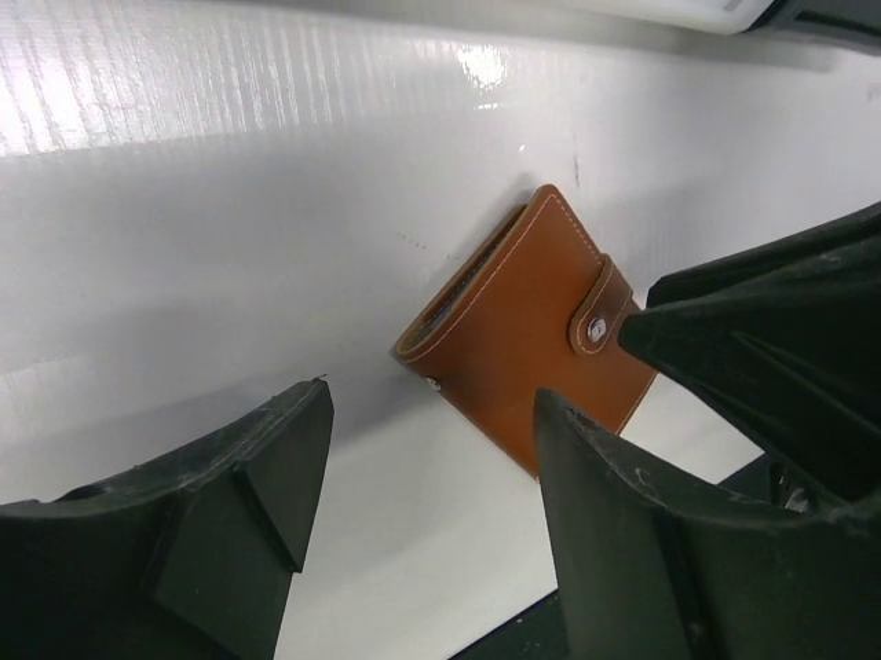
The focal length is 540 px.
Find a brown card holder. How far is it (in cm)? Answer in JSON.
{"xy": [527, 316], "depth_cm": 19.1}
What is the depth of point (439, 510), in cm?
21.1
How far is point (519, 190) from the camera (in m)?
0.20
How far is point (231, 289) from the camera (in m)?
0.15
